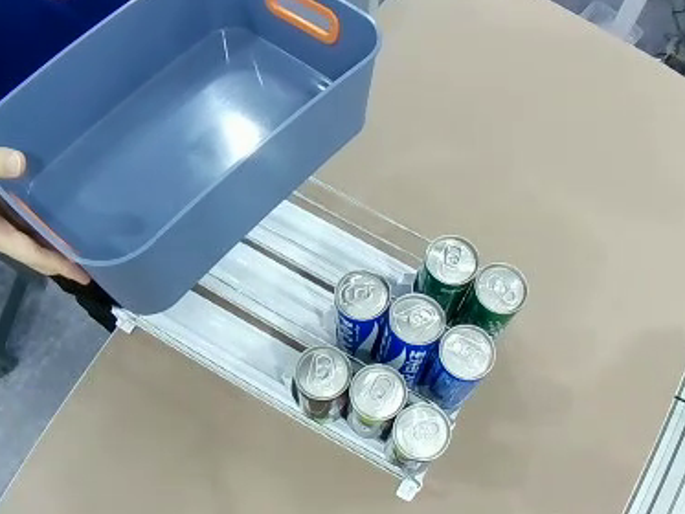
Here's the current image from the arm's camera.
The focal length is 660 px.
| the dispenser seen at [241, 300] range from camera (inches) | 26.1 |
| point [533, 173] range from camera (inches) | 31.8 |
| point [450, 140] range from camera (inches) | 32.4 |
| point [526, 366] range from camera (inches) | 27.8 |
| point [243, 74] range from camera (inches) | 22.3 |
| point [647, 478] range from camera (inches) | 25.8 |
